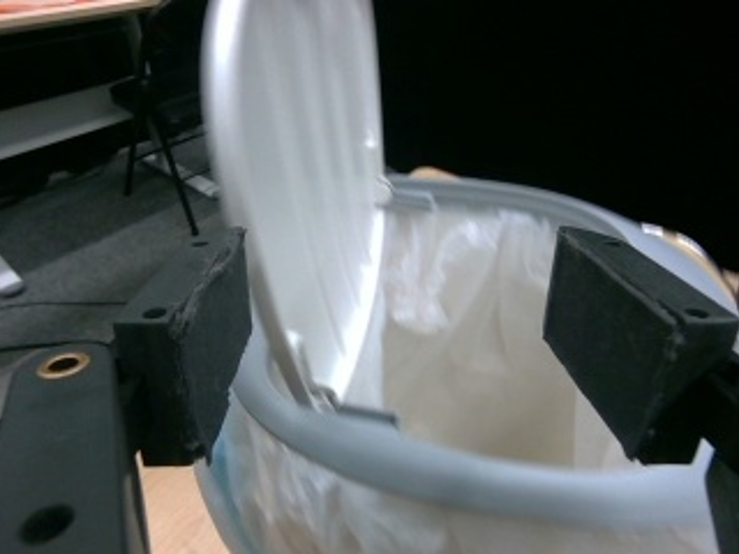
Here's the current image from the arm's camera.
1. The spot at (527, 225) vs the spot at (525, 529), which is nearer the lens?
The spot at (525, 529).
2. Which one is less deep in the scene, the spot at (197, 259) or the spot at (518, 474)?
The spot at (197, 259).
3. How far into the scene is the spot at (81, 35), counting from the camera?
184.9 cm.
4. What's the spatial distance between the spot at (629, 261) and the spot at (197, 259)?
7.9 cm.
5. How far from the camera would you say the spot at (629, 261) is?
9.1 cm.
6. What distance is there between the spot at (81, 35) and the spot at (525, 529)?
226.4 cm.
